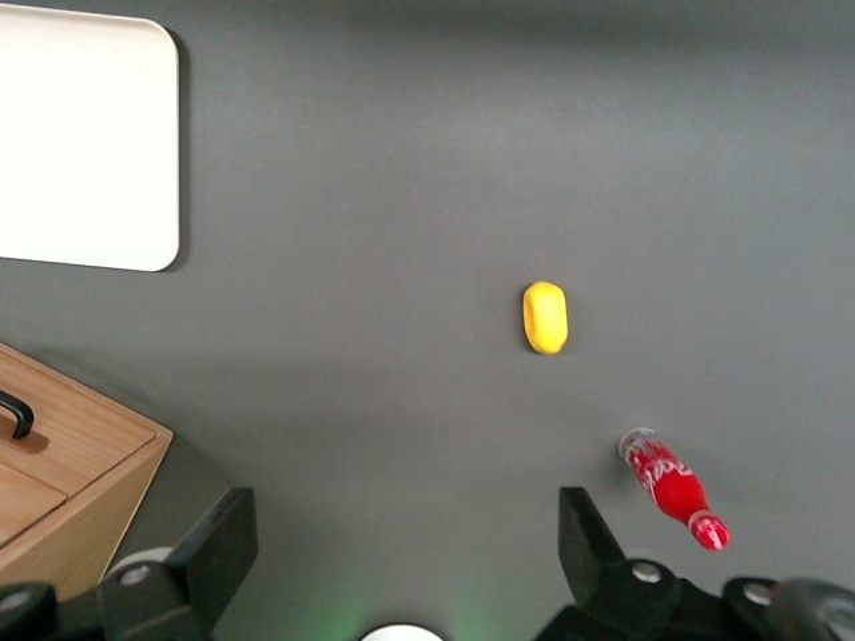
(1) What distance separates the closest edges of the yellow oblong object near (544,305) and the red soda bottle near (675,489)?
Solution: 15 cm.
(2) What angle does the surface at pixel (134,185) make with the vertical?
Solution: 89°.
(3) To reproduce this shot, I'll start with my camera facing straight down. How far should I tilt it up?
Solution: 12°.
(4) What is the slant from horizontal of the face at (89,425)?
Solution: 89°.
